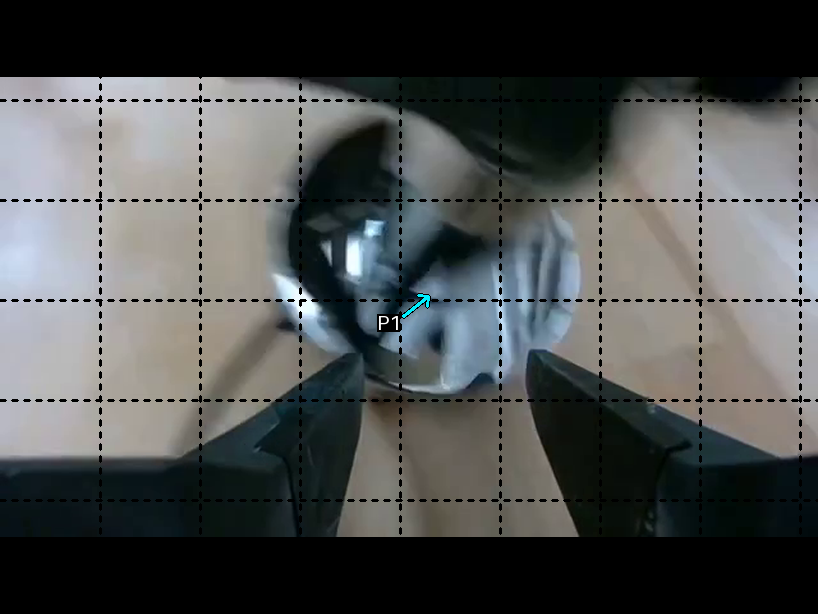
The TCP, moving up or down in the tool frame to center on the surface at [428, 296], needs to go 0.016 m up.
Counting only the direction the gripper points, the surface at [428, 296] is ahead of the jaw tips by 0.020 m.
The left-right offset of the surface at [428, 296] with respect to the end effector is 0.004 m to the left.
